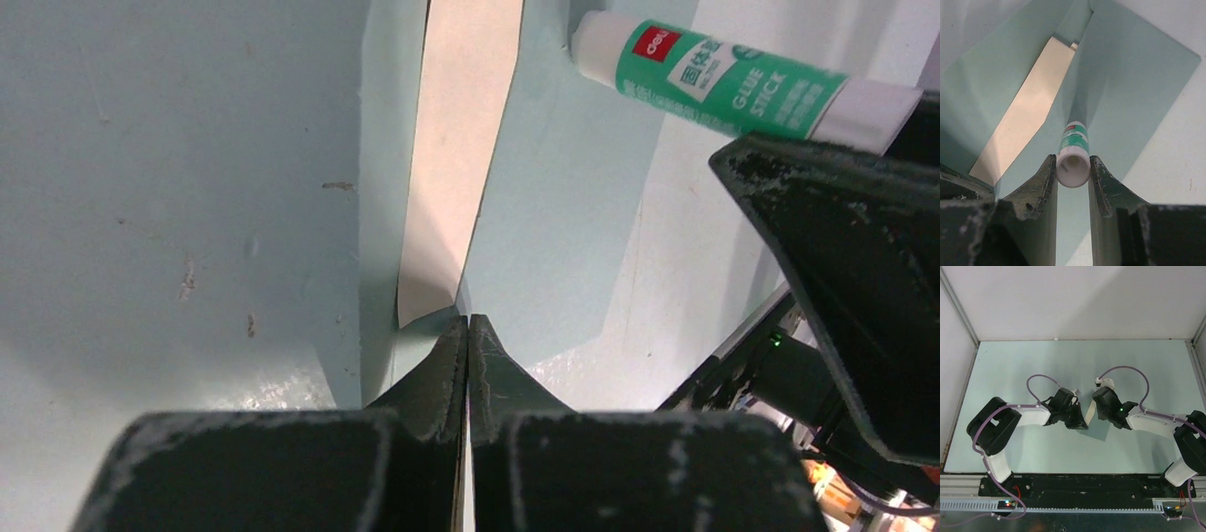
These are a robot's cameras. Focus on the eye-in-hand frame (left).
Depth to pixel (376, 260), please. around 12.4 cm
What's the camera's distance to the green printed label near (721, 82)? around 11.2 cm
is the camera less than 6 cm away from pixel (458, 92)
Yes or no? no
Pixel (893, 34) — depth? around 33.3 cm
When you look at this picture and think about how far things are from the camera, which would you say is nearer, pixel (633, 185) or pixel (772, 305)? pixel (633, 185)
